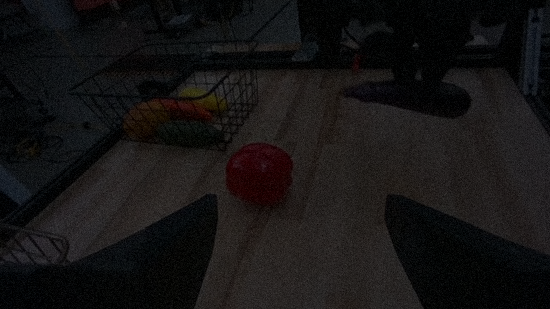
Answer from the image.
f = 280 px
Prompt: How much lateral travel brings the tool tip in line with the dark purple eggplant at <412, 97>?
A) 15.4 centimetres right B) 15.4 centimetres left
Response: A) 15.4 centimetres right

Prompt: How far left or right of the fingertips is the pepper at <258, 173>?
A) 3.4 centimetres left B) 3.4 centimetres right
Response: A) 3.4 centimetres left

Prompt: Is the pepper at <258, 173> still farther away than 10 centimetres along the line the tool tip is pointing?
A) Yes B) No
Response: A) Yes

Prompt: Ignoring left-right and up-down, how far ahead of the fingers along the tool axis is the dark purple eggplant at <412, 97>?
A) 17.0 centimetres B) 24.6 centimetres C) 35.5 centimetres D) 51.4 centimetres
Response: B) 24.6 centimetres

